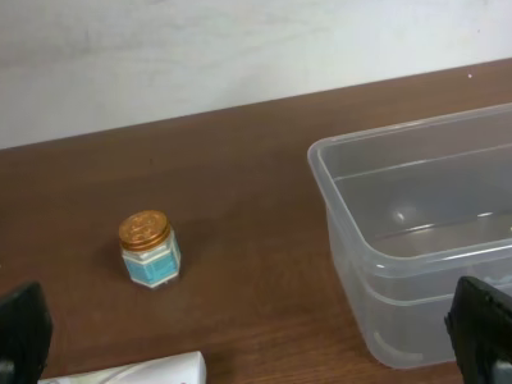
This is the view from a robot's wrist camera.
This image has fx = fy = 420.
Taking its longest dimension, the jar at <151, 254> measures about 6.0 centimeters.
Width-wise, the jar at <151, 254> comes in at 4.0 centimeters.
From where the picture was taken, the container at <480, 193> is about 33.8 centimeters away.
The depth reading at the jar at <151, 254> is 31.5 centimeters.
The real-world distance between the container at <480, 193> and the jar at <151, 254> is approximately 26.8 centimeters.
